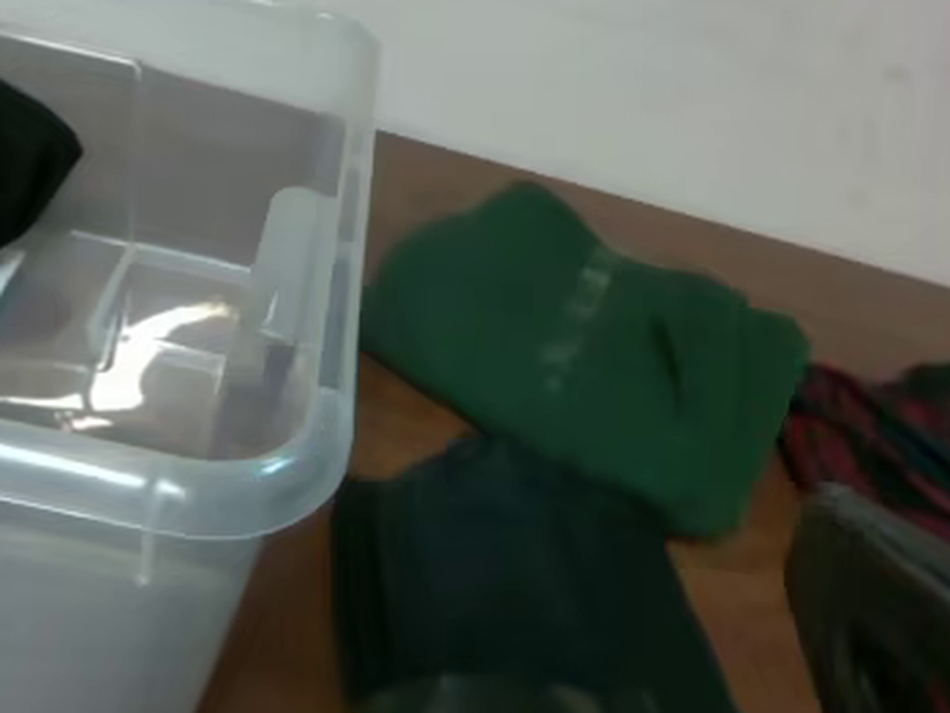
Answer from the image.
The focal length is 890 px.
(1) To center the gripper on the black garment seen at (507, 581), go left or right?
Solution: right
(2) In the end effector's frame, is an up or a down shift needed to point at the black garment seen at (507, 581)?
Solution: down
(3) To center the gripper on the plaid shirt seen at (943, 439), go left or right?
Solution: right
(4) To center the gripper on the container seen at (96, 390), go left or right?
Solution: left
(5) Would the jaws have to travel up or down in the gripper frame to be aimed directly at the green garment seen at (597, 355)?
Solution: down
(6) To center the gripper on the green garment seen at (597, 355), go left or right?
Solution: right
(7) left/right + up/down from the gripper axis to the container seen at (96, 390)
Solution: left 9.8 cm, down 12.3 cm
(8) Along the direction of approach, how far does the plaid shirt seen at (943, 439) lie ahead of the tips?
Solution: about 23.6 cm
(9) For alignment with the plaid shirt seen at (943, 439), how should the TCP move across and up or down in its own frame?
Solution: right 25.4 cm, down 16.9 cm
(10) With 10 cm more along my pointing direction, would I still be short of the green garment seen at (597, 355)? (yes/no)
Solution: yes
